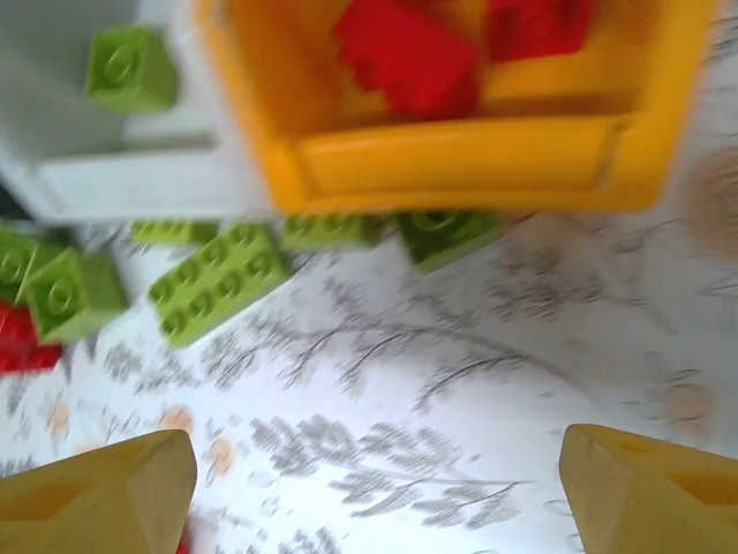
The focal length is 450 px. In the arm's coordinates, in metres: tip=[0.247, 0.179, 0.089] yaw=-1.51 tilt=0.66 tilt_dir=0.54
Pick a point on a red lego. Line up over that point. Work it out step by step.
Red lego: at (404, 54)
Going straight down, the gripper lands at: (447, 400)
Error right in the picture ≈ -0.002 m
Error up in the picture ≈ 0.113 m
Picture right, in the arm's axes = (cos(yaw), sin(yaw)) = (cos(-1.51), sin(-1.51)) = (0.061, -0.998)
Picture up, in the arm's axes = (-sin(yaw), cos(yaw)) = (0.998, 0.061)
Move = error right × picture right + error up × picture up = -0.002 × (0.061, -0.998) + 0.113 × (0.998, 0.061) = (0.113, 0.009) m
Goal = tip + move = (0.247, 0.179) + (0.113, 0.009) = (0.360, 0.188) m
Length of the move = √(0.113² + 0.009²) = 0.113 m
Lined up to begin with (within 0.02 m)? 0.113 ≥ 0.02, so no
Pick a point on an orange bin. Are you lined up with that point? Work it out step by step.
Orange bin: at (574, 132)
Going straight down, the gripper lands at: (447, 400)
Error right in the picture ≈ 0.046 m
Error up in the picture ≈ 0.075 m
Picture right, in the arm's axes = (cos(yaw), sin(yaw)) = (cos(-1.51), sin(-1.51)) = (0.061, -0.998)
Picture up, in the arm's axes = (-sin(yaw), cos(yaw)) = (0.998, 0.061)
Move = error right × picture right + error up × picture up = 0.046 × (0.061, -0.998) + 0.075 × (0.998, 0.061) = (0.078, -0.041) m
Goal = tip + move = (0.247, 0.179) + (0.078, -0.041) = (0.325, 0.138) m
Length of the move = √(0.078² + (-0.041)²) = 0.088 m
Lined up (within 0.02 m)? 0.088 ≥ 0.02, so no
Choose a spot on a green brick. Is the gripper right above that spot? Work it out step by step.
Green brick: at (239, 266)
Going straight down, the gripper lands at: (447, 400)
Error right in the picture ≈ -0.082 m
Error up in the picture ≈ 0.053 m
Picture right, in the arm's axes = (cos(yaw), sin(yaw)) = (cos(-1.51), sin(-1.51)) = (0.061, -0.998)
Picture up, in the arm's axes = (-sin(yaw), cos(yaw)) = (0.998, 0.061)
Move = error right × picture right + error up × picture up = -0.082 × (0.061, -0.998) + 0.053 × (0.998, 0.061) = (0.048, 0.085) m
Goal = tip + move = (0.247, 0.179) + (0.048, 0.085) = (0.295, 0.264) m
Length of the move = √(0.048² + 0.085²) = 0.098 m
Lined up (within 0.02 m)? 0.098 ≥ 0.02, so no
